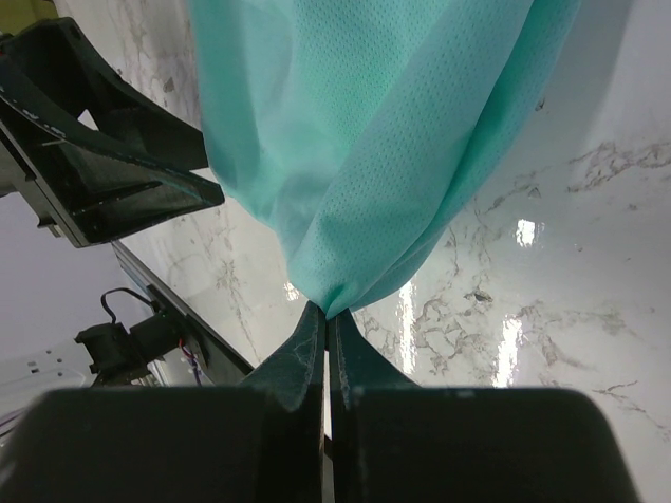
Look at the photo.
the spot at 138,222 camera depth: 24.5 cm
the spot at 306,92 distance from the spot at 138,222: 12.8 cm
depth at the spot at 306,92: 19.8 cm
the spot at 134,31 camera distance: 32.6 cm
